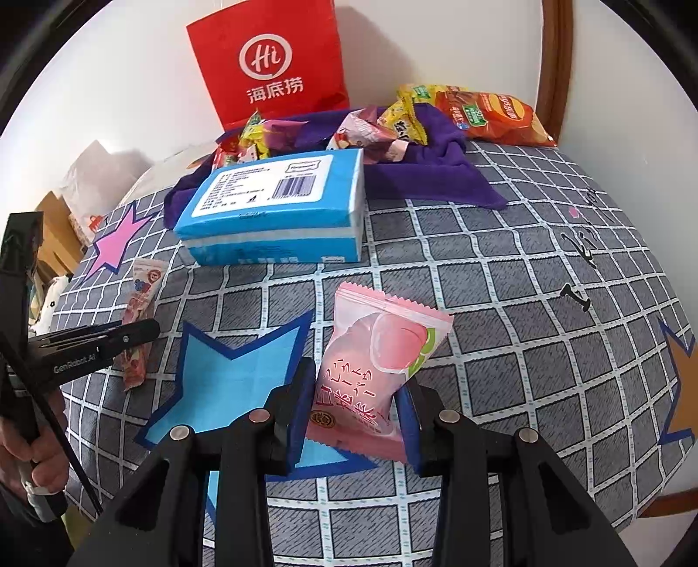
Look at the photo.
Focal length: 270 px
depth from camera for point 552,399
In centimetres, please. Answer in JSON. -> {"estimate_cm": 12.7}
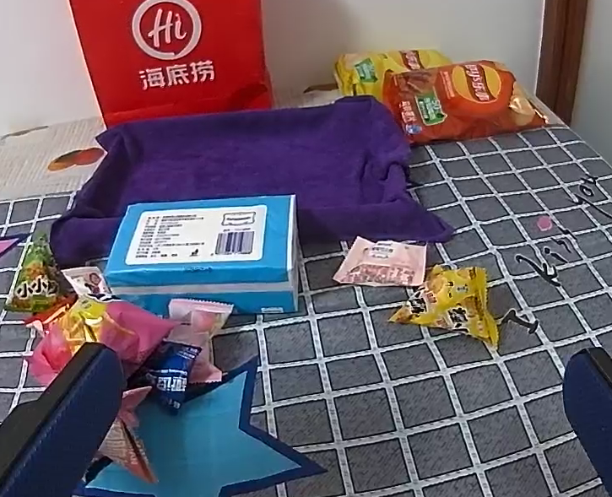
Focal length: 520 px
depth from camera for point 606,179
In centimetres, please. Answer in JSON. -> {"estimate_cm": 52.0}
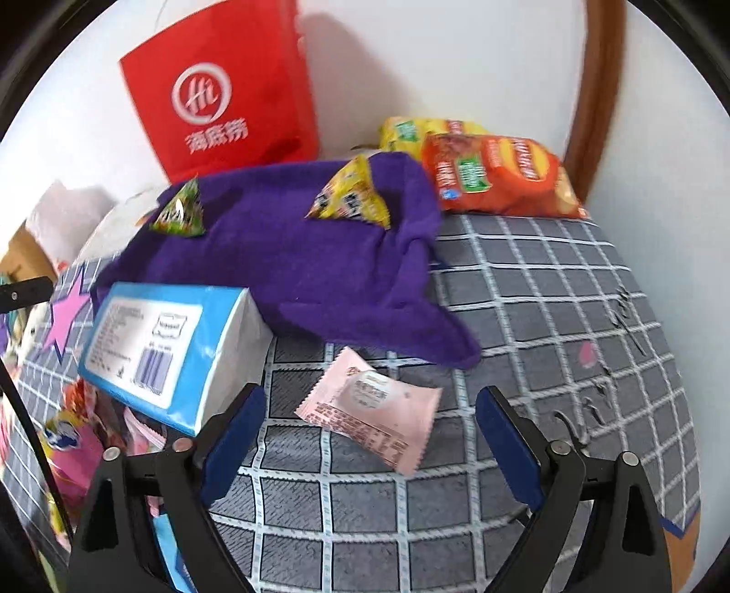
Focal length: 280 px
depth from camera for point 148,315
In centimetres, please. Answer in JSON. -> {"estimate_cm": 14.2}
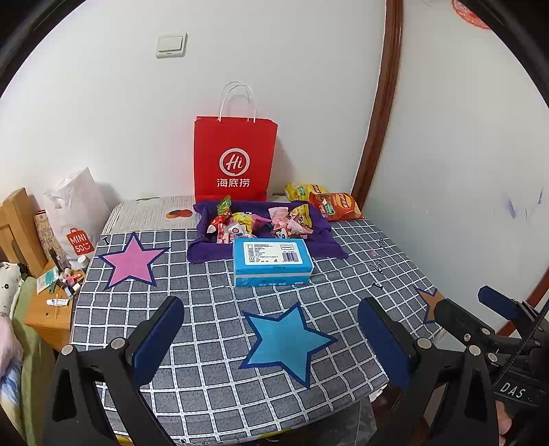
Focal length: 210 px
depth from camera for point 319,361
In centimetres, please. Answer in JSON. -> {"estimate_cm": 30.2}
